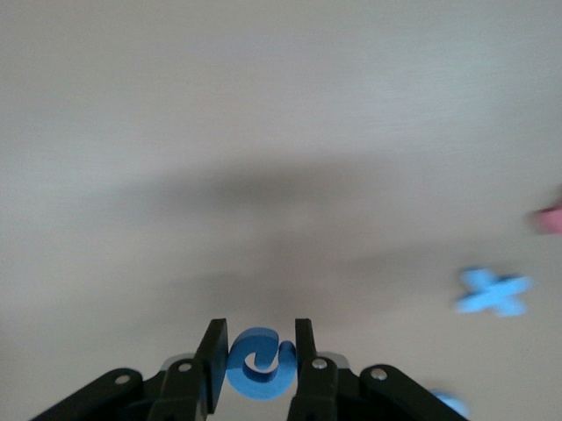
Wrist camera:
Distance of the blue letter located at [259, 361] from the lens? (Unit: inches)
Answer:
6.0 in.
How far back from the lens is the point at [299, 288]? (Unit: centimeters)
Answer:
22.8 cm.
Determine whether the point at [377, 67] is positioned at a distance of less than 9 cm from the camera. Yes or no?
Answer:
No.
